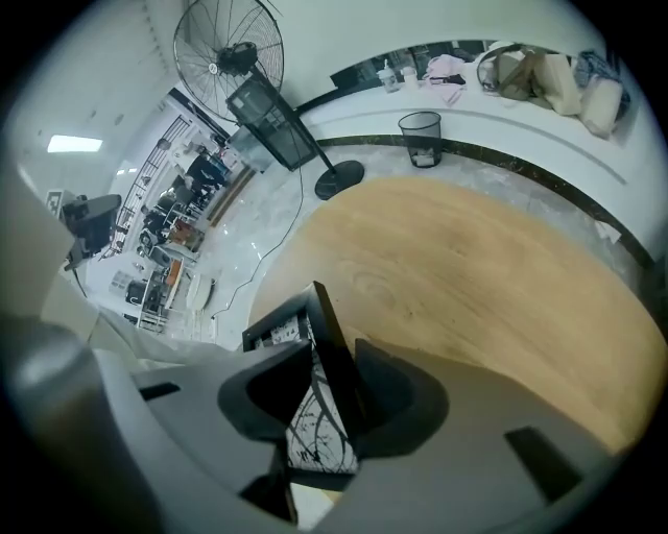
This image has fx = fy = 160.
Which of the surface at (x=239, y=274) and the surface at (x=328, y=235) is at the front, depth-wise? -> The surface at (x=328, y=235)
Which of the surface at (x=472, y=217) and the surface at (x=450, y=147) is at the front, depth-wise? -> The surface at (x=472, y=217)
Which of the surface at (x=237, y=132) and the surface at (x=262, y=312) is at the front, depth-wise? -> The surface at (x=262, y=312)
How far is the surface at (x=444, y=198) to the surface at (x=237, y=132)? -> 112.3 inches
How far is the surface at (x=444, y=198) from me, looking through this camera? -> 7.6 inches
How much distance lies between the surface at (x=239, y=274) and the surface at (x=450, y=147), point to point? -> 73.1 inches
